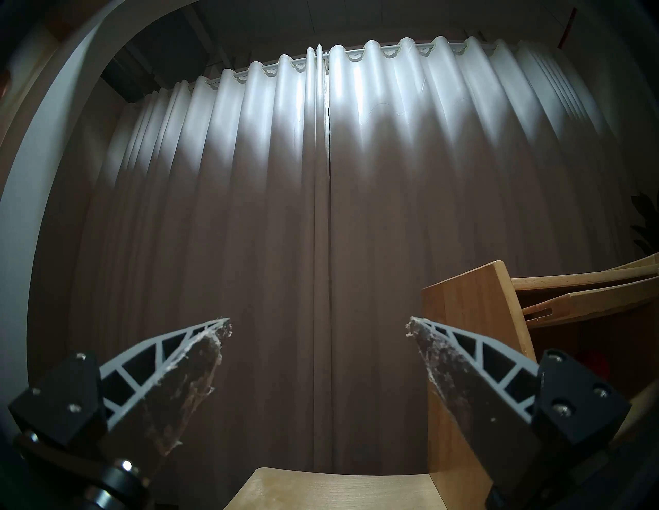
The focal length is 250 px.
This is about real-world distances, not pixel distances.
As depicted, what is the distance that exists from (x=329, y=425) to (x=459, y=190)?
1271 mm

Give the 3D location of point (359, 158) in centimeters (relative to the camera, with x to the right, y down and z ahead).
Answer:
(18.8, -52.8, 136.7)

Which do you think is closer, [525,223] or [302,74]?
[525,223]

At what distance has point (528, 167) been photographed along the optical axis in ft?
3.89

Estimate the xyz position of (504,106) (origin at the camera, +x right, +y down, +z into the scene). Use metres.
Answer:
(1.087, -0.899, 1.313)

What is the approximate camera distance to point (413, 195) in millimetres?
1263

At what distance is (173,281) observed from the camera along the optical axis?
1341 millimetres

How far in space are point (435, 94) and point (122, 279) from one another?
2293 millimetres

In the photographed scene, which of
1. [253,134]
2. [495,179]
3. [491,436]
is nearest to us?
[491,436]

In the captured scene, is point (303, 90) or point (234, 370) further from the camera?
point (303, 90)

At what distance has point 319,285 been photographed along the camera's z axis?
1178 millimetres

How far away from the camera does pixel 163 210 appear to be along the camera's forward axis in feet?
4.95

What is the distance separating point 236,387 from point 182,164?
142.1 centimetres

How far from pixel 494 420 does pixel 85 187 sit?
2.72 m

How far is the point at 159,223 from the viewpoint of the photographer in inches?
59.50

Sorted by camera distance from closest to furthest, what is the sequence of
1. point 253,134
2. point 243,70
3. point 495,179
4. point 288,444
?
point 288,444 → point 495,179 → point 253,134 → point 243,70

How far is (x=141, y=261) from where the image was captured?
1.41 m

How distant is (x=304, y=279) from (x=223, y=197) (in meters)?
0.72

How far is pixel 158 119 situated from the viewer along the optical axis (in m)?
1.83

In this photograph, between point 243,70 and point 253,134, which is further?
point 243,70

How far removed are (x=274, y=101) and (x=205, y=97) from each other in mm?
666

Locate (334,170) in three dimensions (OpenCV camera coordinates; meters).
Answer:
(0.046, -0.461, 1.359)

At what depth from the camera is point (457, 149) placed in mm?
1305
